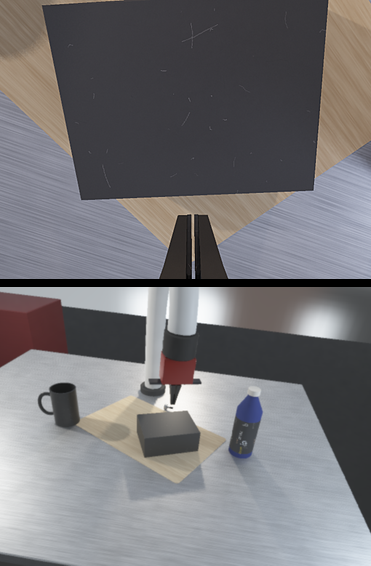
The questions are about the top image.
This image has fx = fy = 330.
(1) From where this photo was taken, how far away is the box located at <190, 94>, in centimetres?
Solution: 18.3 centimetres
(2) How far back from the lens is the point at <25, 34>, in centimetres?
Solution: 23.5 centimetres
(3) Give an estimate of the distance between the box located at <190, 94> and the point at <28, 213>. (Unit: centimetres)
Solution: 19.5 centimetres
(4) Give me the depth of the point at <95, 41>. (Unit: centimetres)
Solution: 17.5 centimetres
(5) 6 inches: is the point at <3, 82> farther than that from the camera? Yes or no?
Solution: yes
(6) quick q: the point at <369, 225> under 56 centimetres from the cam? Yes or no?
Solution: yes
